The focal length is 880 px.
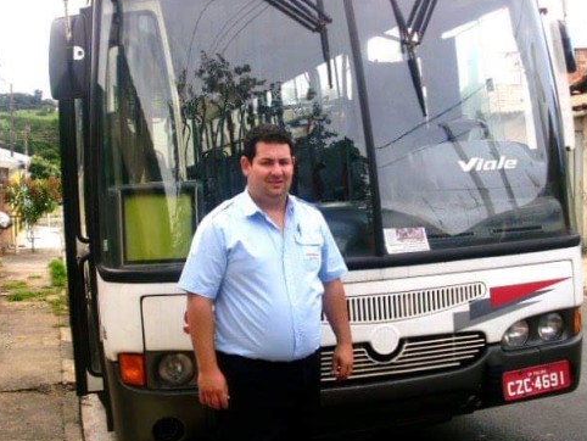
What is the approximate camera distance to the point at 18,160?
41317mm

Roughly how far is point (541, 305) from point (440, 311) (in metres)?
0.63

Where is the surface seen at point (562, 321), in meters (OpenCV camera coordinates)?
(1.43, 0.53, 4.73)

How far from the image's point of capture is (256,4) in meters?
4.33

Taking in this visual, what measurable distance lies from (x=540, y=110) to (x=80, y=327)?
2.91m

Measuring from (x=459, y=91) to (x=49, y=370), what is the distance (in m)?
5.42

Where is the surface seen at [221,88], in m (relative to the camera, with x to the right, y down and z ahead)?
(-0.35, -0.64, 4.25)

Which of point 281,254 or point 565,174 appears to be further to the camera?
point 565,174

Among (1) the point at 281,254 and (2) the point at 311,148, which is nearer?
(1) the point at 281,254

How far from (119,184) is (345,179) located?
3.56 feet

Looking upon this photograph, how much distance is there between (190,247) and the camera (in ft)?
12.6

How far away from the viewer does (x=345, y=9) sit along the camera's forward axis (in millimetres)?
4392

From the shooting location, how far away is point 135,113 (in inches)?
164

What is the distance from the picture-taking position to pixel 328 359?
165 inches

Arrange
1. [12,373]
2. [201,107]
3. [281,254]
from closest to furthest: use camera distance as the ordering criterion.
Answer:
1. [281,254]
2. [201,107]
3. [12,373]

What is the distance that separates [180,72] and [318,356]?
4.96 feet

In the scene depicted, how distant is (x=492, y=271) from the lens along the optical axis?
4.46m

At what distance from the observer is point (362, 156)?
14.2 feet

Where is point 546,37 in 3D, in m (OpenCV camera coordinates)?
(1.40, -1.01, 4.87)

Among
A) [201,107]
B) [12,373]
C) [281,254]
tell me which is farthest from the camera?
[12,373]

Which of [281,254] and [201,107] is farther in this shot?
[201,107]

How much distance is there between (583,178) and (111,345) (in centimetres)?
1417

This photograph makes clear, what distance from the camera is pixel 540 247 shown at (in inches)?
181
